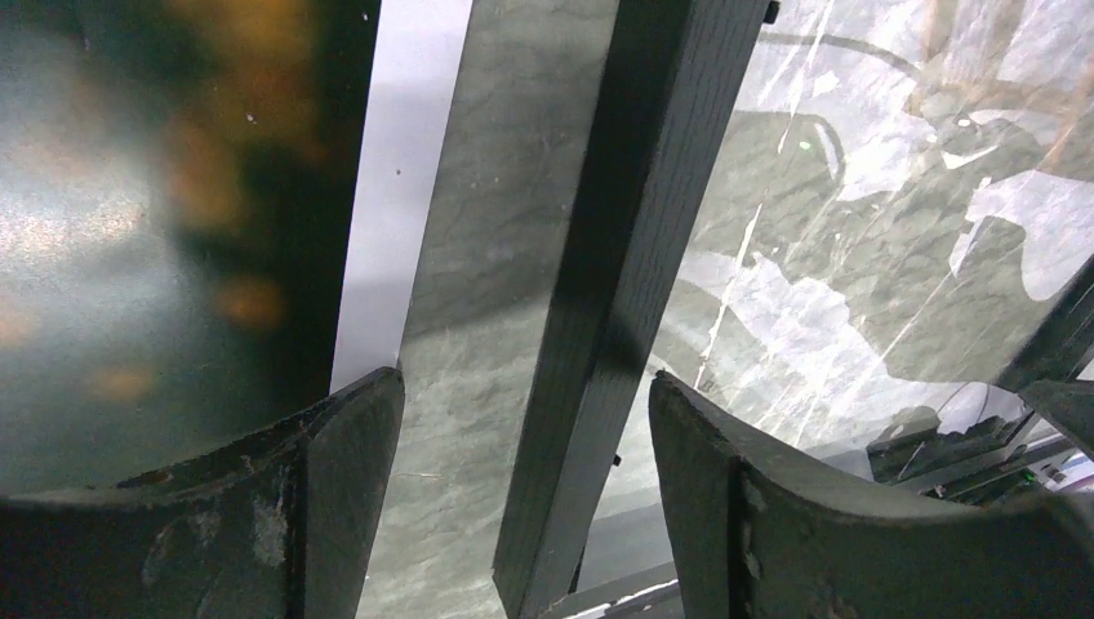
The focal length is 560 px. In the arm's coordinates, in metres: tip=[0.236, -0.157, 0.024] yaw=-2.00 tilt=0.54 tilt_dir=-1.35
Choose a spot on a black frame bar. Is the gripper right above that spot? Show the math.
Black frame bar: pixel (681, 41)
Where the gripper would land: (499, 344)
Offset right in the image ≈ 0.029 m
Offset up in the image ≈ 0.081 m
Image right, in the arm's axes = (cos(yaw), sin(yaw)) = (cos(-2.00), sin(-2.00)) = (-0.416, -0.909)
Image up, in the arm's axes = (-sin(yaw), cos(yaw)) = (0.909, -0.416)
Move = offset right × image right + offset up × image up = 0.029 × (-0.416, -0.909) + 0.081 × (0.909, -0.416) = (0.062, -0.060) m
New position = tip + move = (0.236, -0.157) + (0.062, -0.060) = (0.298, -0.217) m
Distance to move = √(0.062² + (-0.060)²) = 0.086 m
Lined up (within 0.02 m)? 0.086 ≥ 0.02, so no
